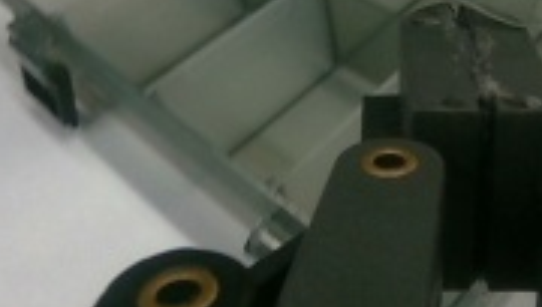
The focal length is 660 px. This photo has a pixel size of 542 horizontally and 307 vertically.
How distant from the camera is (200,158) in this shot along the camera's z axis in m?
0.168

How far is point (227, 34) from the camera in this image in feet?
0.615

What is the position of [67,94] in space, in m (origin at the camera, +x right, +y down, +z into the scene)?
(-0.062, -0.019, 0.222)

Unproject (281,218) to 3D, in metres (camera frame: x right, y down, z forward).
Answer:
(0.003, 0.014, 0.148)

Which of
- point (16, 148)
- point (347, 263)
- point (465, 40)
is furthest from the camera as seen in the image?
point (16, 148)

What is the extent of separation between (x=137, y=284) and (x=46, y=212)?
16.1 centimetres

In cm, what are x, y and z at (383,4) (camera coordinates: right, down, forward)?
(3.3, -4.4, 18.7)

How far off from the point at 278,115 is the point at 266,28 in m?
0.032

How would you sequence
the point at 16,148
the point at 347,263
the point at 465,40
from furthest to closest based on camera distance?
the point at 16,148
the point at 465,40
the point at 347,263

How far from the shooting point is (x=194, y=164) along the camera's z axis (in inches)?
6.98

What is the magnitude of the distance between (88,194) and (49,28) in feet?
0.168

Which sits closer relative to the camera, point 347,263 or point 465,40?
point 347,263

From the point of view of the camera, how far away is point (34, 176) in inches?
8.96

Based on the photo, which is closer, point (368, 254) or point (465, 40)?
point (368, 254)

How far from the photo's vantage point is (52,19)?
20.2 cm

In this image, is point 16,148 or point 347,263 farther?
point 16,148

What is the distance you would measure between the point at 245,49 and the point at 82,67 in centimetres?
4.7

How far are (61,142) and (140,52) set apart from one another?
0.126 feet

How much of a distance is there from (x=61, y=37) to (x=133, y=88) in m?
0.037

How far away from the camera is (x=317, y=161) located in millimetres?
152

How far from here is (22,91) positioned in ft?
0.834

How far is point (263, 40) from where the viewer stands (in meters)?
0.196

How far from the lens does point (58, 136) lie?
23.6 centimetres
